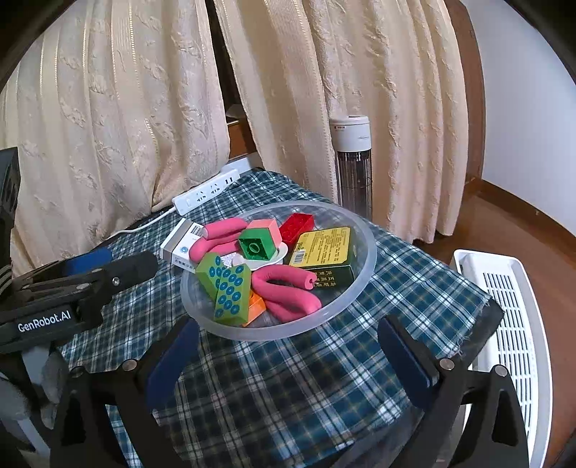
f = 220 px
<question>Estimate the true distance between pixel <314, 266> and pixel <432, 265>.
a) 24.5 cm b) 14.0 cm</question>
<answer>b</answer>
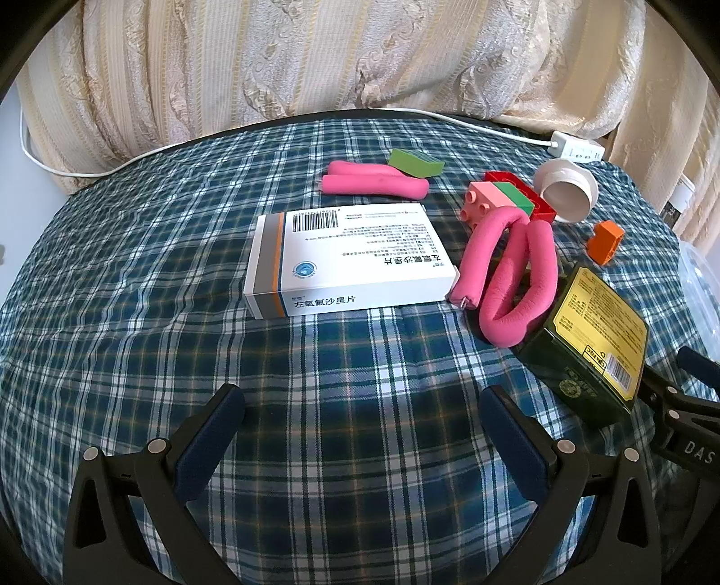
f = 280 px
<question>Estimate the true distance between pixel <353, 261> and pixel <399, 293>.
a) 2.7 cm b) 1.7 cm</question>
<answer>a</answer>
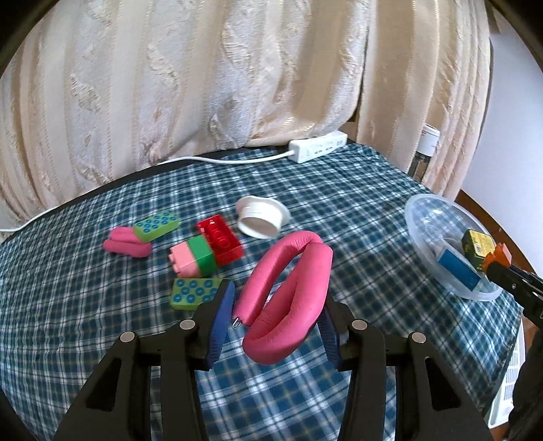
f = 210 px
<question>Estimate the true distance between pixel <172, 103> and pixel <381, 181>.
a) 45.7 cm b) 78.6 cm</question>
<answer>a</answer>
